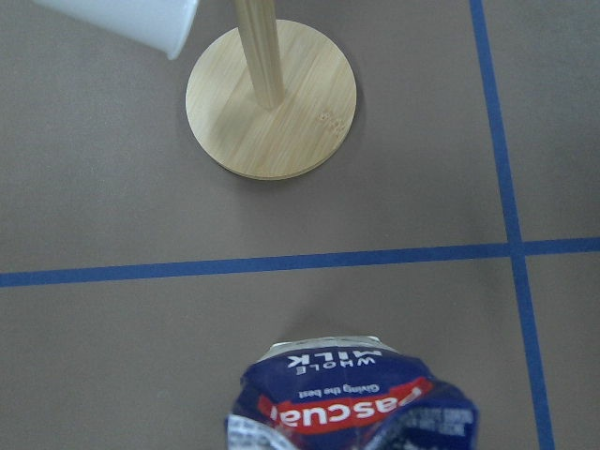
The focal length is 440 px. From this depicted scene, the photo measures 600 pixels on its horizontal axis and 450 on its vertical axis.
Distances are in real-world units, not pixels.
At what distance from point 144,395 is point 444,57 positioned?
32.9 cm

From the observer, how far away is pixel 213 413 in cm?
29.1

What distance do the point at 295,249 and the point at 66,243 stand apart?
16.6 centimetres

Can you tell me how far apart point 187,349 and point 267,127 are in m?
0.166

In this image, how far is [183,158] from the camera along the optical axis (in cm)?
32.5

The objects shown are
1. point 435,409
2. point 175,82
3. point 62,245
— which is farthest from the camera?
point 175,82

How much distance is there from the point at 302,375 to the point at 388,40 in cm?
28.0

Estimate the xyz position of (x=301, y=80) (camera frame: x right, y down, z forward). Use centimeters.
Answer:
(0.1, -10.9, 32.4)

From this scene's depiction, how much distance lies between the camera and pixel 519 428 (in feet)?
0.934

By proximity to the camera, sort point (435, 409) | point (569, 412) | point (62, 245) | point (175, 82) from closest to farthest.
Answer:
point (435, 409) < point (569, 412) < point (62, 245) < point (175, 82)

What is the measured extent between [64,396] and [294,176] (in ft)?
0.717

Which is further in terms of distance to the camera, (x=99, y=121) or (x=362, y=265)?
(x=99, y=121)

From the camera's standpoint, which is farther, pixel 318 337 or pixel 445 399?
pixel 318 337

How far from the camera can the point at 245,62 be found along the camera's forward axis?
12.88 inches

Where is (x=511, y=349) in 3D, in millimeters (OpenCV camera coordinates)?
(143, 82, 295)

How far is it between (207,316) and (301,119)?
0.155m

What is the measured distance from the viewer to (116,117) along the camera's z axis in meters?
0.333

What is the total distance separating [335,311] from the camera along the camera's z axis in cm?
30.2

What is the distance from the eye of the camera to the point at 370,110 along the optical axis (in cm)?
33.0

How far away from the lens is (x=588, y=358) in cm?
29.2

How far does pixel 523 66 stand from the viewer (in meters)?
0.334

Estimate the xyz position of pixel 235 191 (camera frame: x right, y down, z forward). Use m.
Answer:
(-0.047, -0.026, 0.320)

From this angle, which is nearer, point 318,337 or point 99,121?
point 318,337
